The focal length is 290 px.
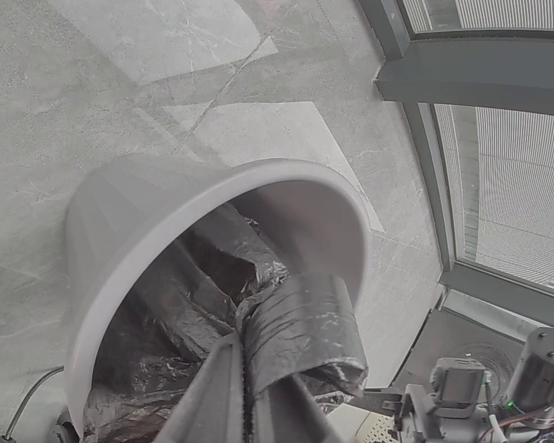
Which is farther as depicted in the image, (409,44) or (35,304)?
(409,44)

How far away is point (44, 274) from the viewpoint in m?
0.267

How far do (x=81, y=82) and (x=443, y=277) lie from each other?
199.7 cm

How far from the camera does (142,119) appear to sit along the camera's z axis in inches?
11.65

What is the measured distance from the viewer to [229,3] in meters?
0.317

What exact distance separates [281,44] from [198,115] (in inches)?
7.28

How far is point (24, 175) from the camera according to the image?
224mm

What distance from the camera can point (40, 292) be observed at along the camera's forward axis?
26.8 cm

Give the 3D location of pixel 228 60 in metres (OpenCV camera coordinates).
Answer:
(-0.062, -0.215, 0.347)

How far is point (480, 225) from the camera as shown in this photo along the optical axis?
3.905ft

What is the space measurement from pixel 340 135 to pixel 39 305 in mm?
577

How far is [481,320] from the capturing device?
5.502ft

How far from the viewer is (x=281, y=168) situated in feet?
0.447

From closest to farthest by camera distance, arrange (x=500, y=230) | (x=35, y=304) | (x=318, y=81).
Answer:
(x=35, y=304), (x=318, y=81), (x=500, y=230)

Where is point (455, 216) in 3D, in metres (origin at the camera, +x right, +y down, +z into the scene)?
(0.829, -0.007, 1.249)

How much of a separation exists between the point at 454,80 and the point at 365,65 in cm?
19.0

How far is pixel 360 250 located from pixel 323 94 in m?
0.385

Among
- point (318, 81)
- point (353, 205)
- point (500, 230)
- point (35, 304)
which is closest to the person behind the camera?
point (353, 205)

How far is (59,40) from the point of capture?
0.202 metres

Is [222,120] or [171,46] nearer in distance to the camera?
[171,46]

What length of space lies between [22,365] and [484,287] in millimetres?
2027

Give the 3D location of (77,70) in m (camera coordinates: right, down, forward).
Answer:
(-0.201, -0.151, 0.227)
